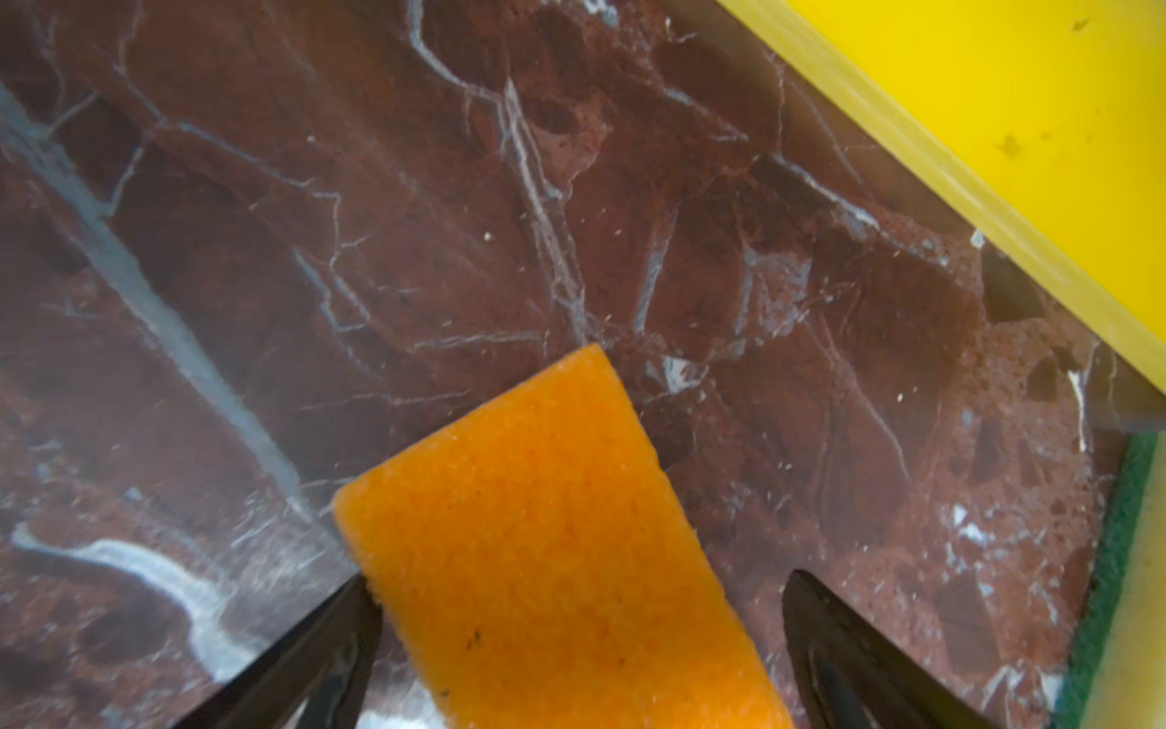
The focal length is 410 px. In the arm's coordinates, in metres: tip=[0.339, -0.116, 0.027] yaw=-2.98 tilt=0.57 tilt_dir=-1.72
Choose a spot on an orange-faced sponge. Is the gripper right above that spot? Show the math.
Orange-faced sponge: at (520, 535)
Where the gripper would land: (577, 599)
Error right in the picture ≈ -0.014 m
Error up in the picture ≈ 0.014 m
Picture right, in the arm's axes = (cos(yaw), sin(yaw)) = (cos(-2.98), sin(-2.98)) = (-0.987, -0.161)
Picture up, in the arm's axes = (-sin(yaw), cos(yaw)) = (0.161, -0.987)
Move = error right × picture right + error up × picture up = -0.014 × (-0.987, -0.161) + 0.014 × (0.161, -0.987) = (0.016, -0.012) m
New position = tip + move = (0.339, -0.116) + (0.016, -0.012) = (0.355, -0.128) m
Length of the move = √(0.016² + (-0.012)²) = 0.02000 m
Lined up (within 0.02 m)? 0.02000 ≥ 0.02, so no
